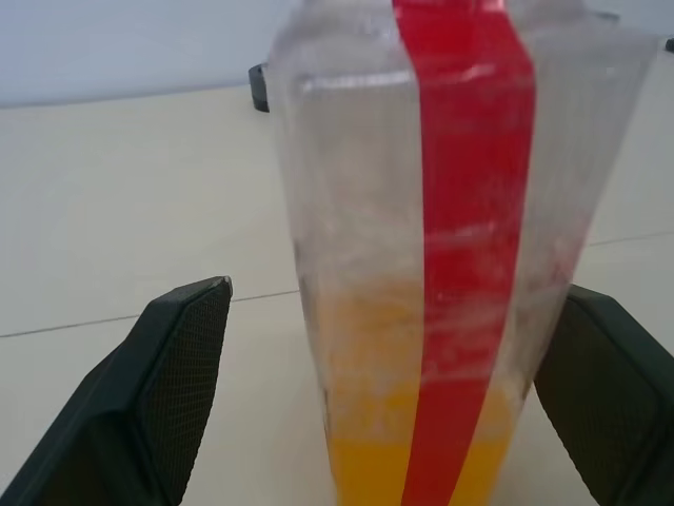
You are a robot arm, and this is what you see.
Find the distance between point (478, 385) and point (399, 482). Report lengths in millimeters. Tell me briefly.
Going straight from point (478, 385) to point (399, 482) covers 25 mm.
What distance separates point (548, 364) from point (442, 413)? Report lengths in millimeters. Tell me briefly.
The distance from point (548, 364) to point (442, 413) is 23 mm.
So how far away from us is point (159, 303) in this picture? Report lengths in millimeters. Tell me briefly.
The photo places point (159, 303) at a depth of 76 mm.
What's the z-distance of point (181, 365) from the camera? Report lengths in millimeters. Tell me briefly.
The range from the camera to point (181, 365) is 70 mm.
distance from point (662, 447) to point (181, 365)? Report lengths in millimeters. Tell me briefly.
Going straight from point (662, 447) to point (181, 365) covers 75 mm.
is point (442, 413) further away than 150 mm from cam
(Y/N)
N.
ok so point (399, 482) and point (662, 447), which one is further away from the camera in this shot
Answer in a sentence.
Depth comparison of point (399, 482) and point (662, 447): the farther is point (399, 482).
